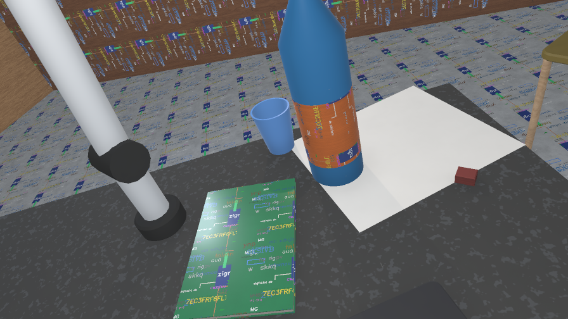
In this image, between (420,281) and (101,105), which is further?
(101,105)

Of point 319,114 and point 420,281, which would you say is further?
point 319,114

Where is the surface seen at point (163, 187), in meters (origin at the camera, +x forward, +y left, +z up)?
(0.687, 0.232, -0.054)

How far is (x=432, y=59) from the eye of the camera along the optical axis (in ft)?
7.693

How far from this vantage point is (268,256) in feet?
1.609

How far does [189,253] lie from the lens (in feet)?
1.780

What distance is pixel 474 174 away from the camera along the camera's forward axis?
1.652 ft

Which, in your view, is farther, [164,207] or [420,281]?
[164,207]

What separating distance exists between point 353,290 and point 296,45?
1.005 feet

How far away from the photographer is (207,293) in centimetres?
46.8

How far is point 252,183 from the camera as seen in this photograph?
632 mm

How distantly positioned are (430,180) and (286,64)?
27.6 centimetres

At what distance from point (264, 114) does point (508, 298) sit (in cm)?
46.7

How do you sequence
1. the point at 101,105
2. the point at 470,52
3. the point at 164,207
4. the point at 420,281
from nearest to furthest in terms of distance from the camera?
the point at 420,281, the point at 101,105, the point at 164,207, the point at 470,52

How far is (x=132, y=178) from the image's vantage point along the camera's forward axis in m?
0.504

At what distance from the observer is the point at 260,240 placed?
20.24 inches

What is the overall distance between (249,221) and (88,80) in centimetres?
29.0

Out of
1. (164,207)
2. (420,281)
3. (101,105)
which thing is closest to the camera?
(420,281)

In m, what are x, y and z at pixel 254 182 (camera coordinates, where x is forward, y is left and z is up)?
(0.632, 0.052, -0.041)

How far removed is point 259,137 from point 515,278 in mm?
1806

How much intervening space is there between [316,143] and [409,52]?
7.403 ft

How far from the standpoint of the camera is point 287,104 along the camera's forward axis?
0.639 m

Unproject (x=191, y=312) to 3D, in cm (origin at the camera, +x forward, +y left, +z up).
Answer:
(45.2, 11.7, -19.5)
